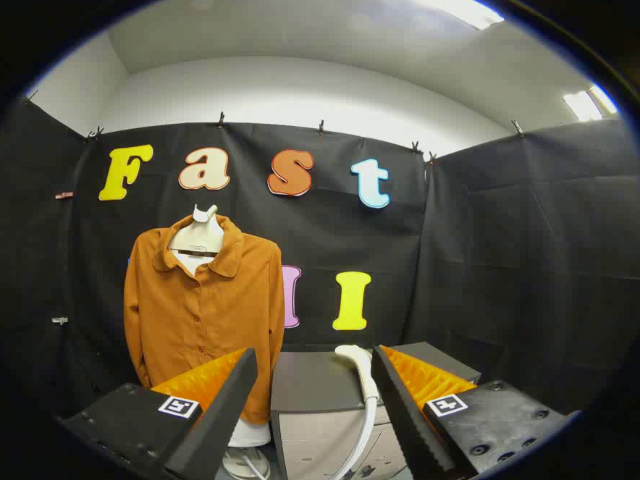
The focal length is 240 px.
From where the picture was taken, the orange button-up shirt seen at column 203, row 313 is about 492 mm away.
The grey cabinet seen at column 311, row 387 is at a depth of 446 mm.
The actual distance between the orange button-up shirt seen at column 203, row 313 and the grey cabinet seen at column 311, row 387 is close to 326 mm.
